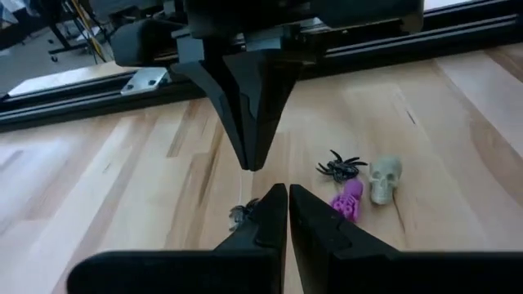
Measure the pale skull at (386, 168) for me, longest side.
3 cm
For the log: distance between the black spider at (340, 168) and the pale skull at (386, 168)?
3 cm
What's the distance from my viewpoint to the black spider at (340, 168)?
19 cm
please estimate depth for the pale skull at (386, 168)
16 cm
